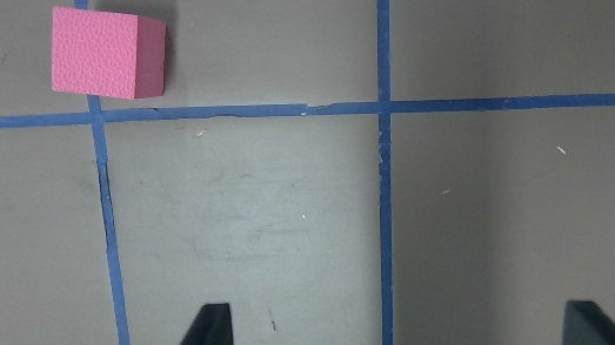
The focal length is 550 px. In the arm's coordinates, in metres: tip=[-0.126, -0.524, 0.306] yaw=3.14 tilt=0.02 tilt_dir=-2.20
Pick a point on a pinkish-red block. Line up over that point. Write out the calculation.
Pinkish-red block: at (108, 54)
Spot straight below the gripper: (376, 154)
Offset right in the image: about -0.189 m
Offset up in the image: about 0.084 m
Image right, in the arm's axes = (cos(yaw), sin(yaw)) = (cos(3.14), sin(3.14)) = (-1.000, 0.002)
Image up, in the arm's axes = (-sin(yaw), cos(yaw)) = (-0.002, -1.000)
Move = offset right * image right + offset up * image up = -0.189 * (-1.000, 0.002) + 0.084 * (-0.002, -1.000) = (0.189, -0.084) m
Goal = tip + move = (-0.126, -0.524) + (0.189, -0.084) = (0.063, -0.608) m
Length of the move = sqrt(0.189^2 + (-0.084)^2) = 0.207 m
Lined up before moving (within 0.02 m)? 0.207 >= 0.02, so no
